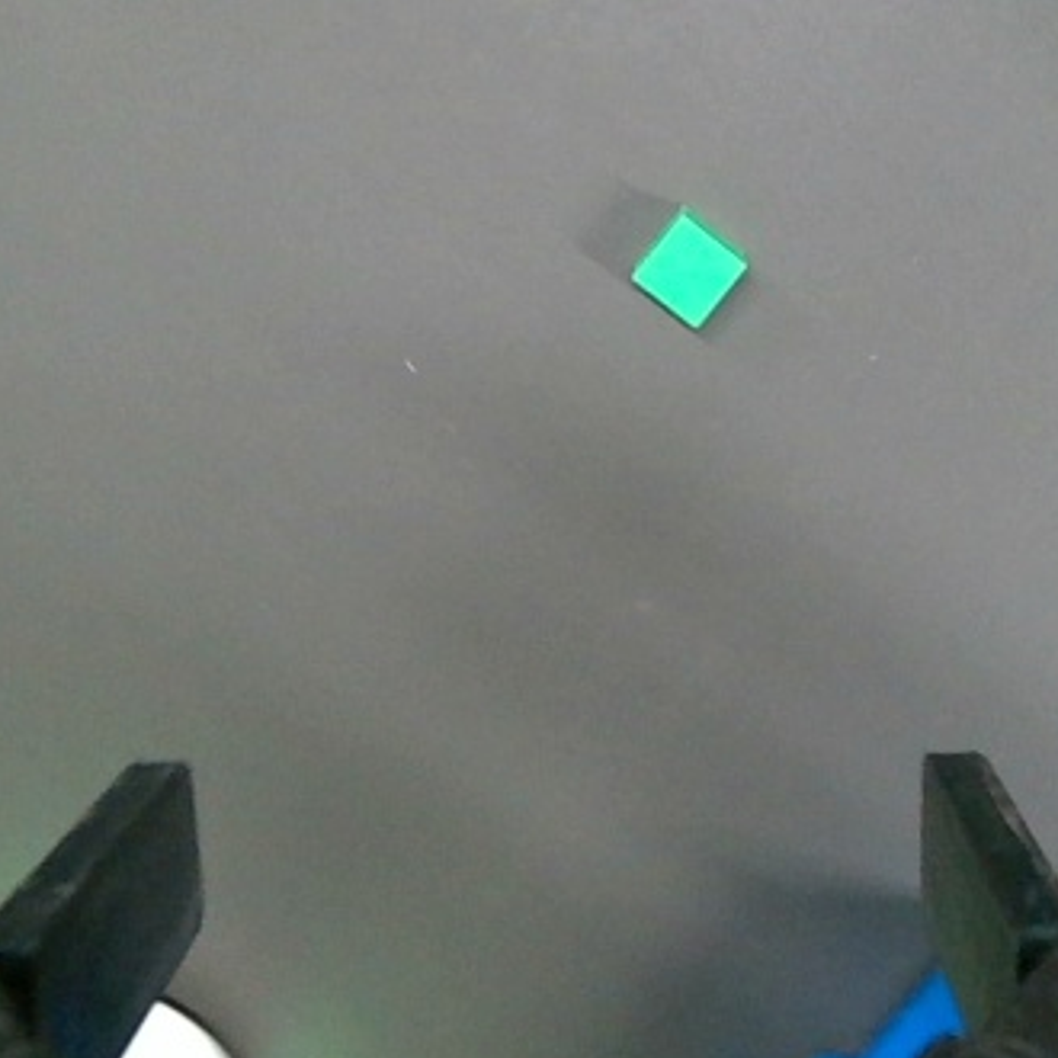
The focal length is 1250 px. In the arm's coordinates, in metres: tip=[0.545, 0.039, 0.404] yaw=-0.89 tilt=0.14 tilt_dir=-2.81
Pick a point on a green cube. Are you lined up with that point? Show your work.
Green cube: pixel (690, 267)
Going straight down, the gripper lands at: (660, 312)
Error right in the picture ≈ 0.015 m
Error up in the picture ≈ 0.024 m
Picture right, in the arm's axes = (cos(yaw), sin(yaw)) = (cos(-0.89), sin(-0.89)) = (0.629, -0.777)
Picture up, in the arm's axes = (-sin(yaw), cos(yaw)) = (0.777, 0.629)
Move = error right · picture right + error up · picture up = 0.015 · (0.629, -0.777) + 0.024 · (0.777, 0.629) = (0.028, 0.003) m
Goal = tip + move = (0.545, 0.039) + (0.028, 0.003) = (0.573, 0.042) m
Length of the move = √(0.028² + 0.003²) = 0.028 m
Lined up (within 0.02 m)? 0.028 ≥ 0.02, so no
